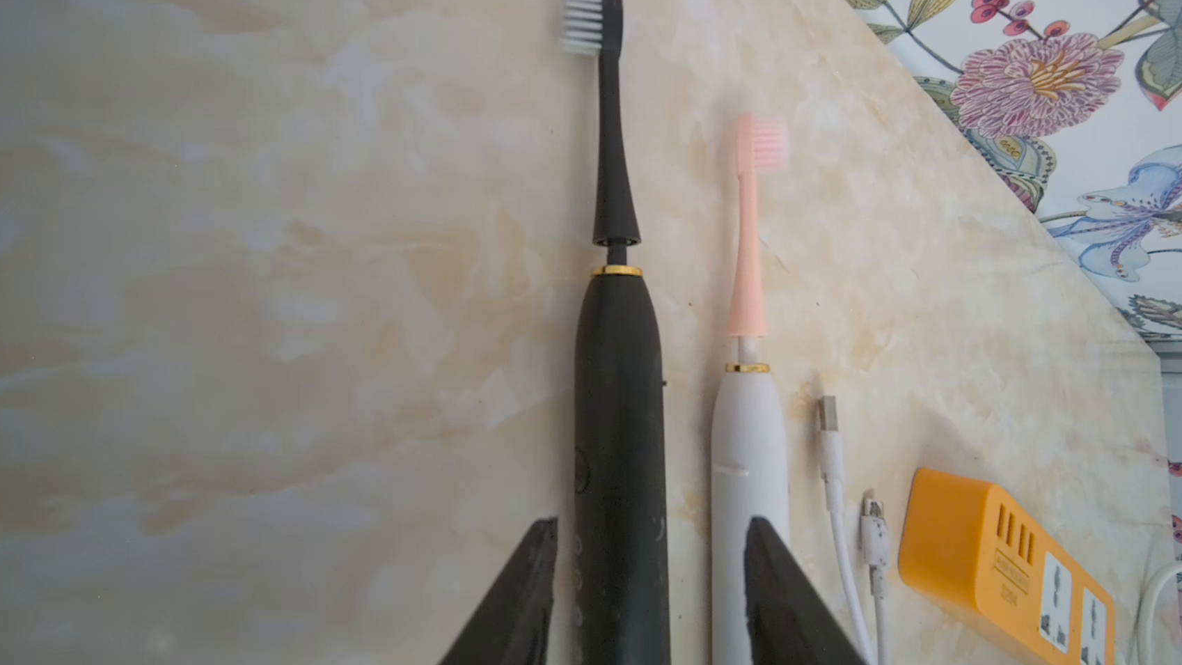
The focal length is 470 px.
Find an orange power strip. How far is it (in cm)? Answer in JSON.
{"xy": [977, 558], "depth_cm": 18.4}
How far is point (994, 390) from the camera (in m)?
0.27
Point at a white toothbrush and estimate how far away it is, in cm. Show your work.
Pixel: (750, 473)
Endpoints: (714, 412), (781, 412)
Apparent size = 781 - 714 = 67 px
Physical size ≈ 2.1 cm
Distance from the camera = focal length * physical size / apparent size = 470 * 2.1 / 67 = 14.7 cm
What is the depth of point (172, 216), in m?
0.09
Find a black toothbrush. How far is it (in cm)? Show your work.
Pixel: (620, 398)
Endpoints: (576, 346), (659, 344)
Apparent size = sqrt((659 - 576)^2 + (346 - 344)^2) = 83 px
Physical size ≈ 2.2 cm
Distance from the camera = focal length * physical size / apparent size = 470 * 2.2 / 83 = 12.5 cm
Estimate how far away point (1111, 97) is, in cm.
28.2
